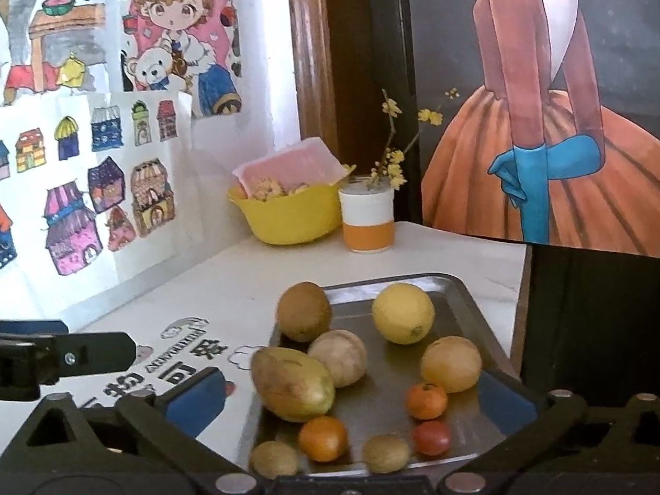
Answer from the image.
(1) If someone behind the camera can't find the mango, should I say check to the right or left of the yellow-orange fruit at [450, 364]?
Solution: left
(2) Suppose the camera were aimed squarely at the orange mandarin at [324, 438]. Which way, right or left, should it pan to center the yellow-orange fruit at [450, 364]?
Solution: right
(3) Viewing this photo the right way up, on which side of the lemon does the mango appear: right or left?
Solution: left
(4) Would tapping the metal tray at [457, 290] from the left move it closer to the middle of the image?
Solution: no
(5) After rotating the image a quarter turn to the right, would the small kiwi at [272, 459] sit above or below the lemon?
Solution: above
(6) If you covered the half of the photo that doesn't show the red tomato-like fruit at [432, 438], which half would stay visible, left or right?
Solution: right
